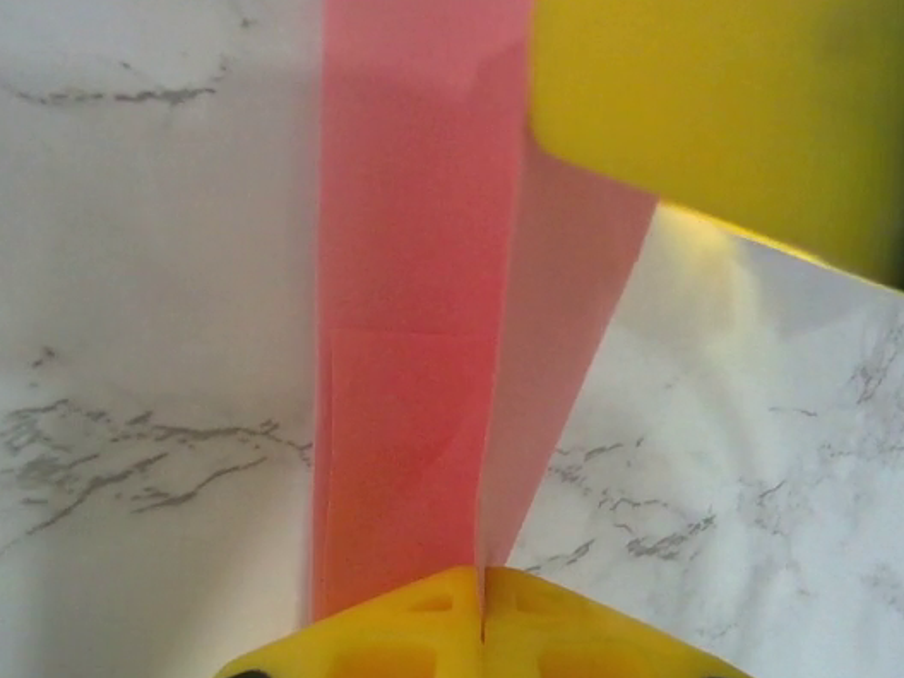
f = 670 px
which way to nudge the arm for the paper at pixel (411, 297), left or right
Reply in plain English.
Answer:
In the photo, the paper at pixel (411, 297) is found to the left of the gripper.
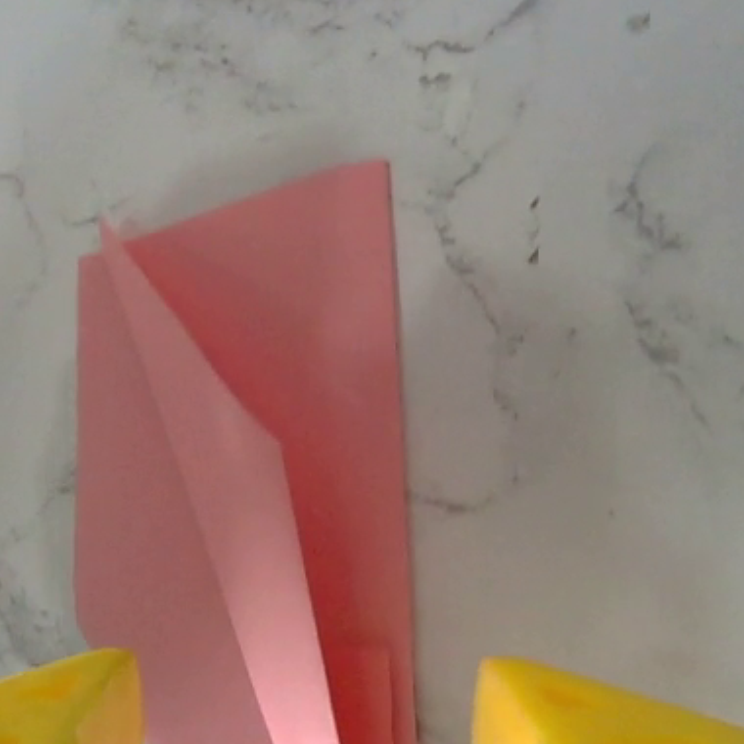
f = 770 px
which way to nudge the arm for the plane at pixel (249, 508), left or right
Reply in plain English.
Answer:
In the photo, the plane at pixel (249, 508) is found to the left of the gripper.
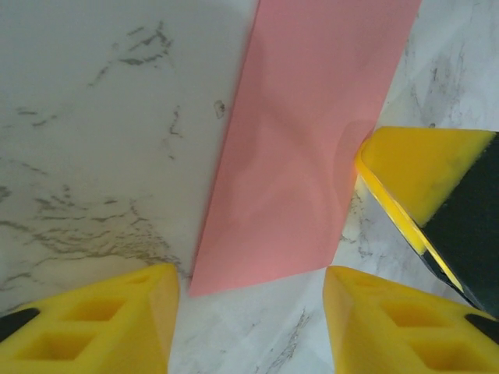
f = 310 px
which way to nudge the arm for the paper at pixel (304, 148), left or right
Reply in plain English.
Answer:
In the photo, the paper at pixel (304, 148) is found to the right of the gripper.
